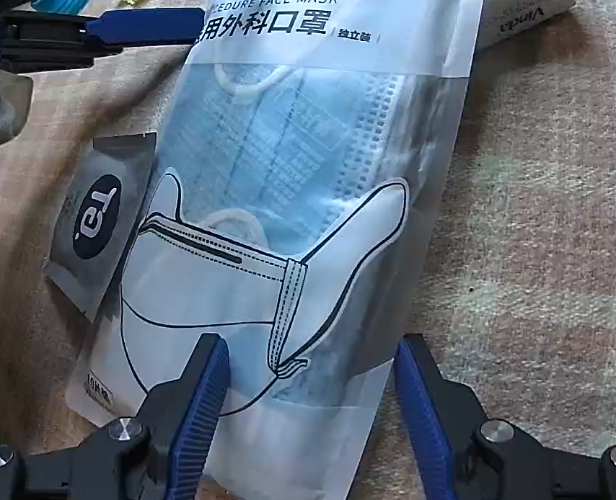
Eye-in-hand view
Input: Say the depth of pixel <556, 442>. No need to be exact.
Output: 0.10 m
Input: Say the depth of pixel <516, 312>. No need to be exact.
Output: 0.12 m
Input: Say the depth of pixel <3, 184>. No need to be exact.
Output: 0.24 m
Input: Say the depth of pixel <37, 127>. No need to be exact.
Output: 0.24 m
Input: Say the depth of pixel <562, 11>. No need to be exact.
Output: 0.13 m
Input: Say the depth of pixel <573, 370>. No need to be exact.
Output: 0.11 m
